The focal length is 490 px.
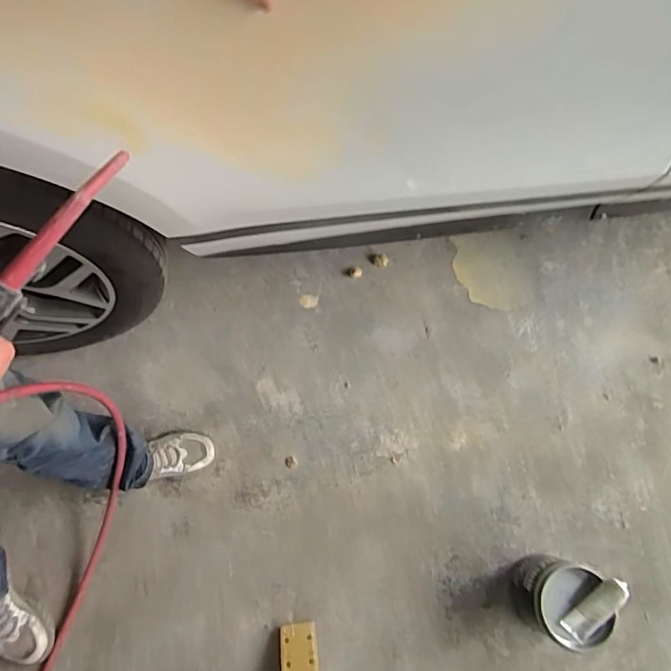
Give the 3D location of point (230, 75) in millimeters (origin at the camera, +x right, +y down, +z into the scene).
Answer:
(-115, -284, 533)

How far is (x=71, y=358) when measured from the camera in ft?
3.967

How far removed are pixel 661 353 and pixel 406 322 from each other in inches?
24.49

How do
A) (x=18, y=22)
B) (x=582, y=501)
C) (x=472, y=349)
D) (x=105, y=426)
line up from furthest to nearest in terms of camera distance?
1. (x=472, y=349)
2. (x=582, y=501)
3. (x=105, y=426)
4. (x=18, y=22)

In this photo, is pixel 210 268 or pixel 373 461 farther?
pixel 210 268

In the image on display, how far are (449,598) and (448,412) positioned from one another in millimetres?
399

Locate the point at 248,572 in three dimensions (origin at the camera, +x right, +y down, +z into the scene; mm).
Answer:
(-189, 513, 1060)

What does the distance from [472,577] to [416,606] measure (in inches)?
5.23

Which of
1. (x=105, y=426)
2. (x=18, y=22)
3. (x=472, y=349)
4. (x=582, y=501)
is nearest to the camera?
(x=18, y=22)

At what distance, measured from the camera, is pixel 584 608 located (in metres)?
0.896

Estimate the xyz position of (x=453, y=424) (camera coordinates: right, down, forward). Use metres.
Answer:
(0.281, 0.212, 1.162)

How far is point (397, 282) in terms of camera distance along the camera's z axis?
1301 millimetres

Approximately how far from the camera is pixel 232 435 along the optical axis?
116.2 cm

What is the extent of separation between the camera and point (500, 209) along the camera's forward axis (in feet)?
2.949

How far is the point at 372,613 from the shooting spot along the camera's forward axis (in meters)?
1.012

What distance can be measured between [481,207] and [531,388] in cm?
51.0

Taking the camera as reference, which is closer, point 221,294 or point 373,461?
point 373,461

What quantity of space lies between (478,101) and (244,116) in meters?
0.283

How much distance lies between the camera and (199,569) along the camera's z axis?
3.495 feet

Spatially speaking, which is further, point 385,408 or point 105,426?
point 385,408

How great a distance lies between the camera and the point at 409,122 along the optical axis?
61.0 centimetres

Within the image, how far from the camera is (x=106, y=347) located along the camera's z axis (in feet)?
4.064

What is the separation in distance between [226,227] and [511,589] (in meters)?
0.944
